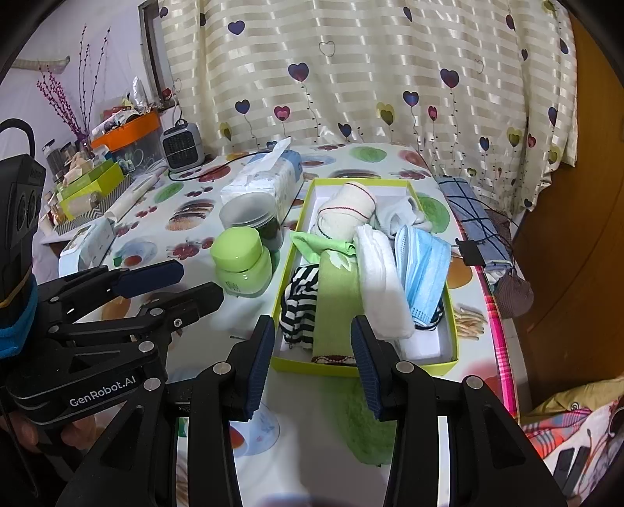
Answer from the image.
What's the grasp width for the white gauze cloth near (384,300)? 3.0 cm.
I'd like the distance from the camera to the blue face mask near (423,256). 19.3 cm.
